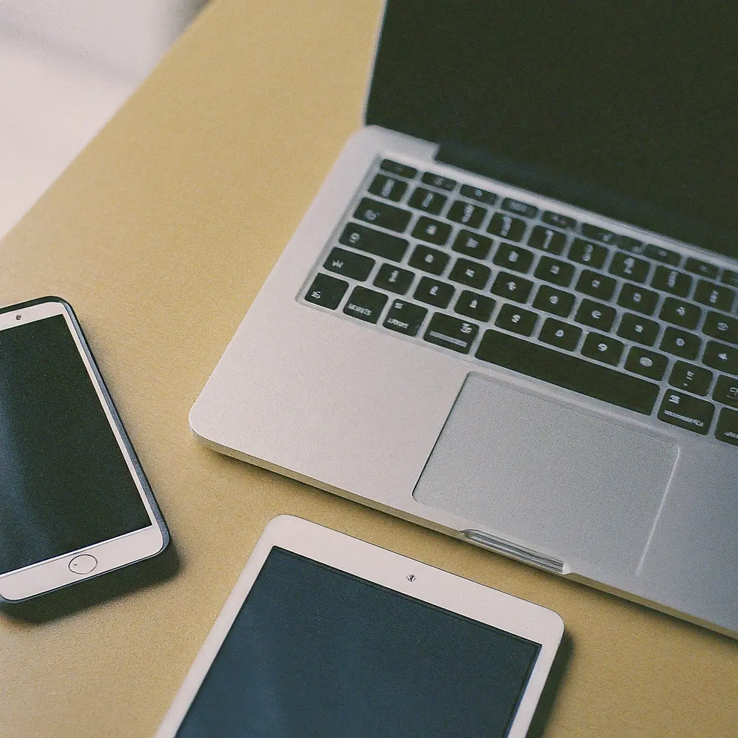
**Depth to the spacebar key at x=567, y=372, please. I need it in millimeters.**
620 millimeters

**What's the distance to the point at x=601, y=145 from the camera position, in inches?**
25.8 inches

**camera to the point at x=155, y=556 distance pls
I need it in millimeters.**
564 millimeters

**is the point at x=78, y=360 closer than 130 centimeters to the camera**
yes

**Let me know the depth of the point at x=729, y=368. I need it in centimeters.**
62.6 centimeters

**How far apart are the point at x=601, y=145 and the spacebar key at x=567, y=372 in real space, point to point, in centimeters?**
12.2 centimeters

